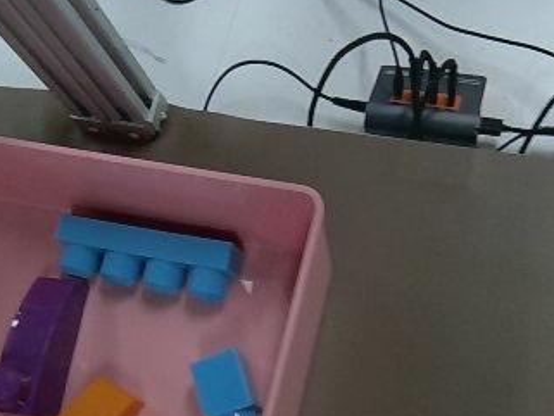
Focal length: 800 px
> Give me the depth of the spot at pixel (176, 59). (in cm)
76.8
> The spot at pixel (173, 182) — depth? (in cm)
49.5
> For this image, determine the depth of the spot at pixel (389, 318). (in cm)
51.8
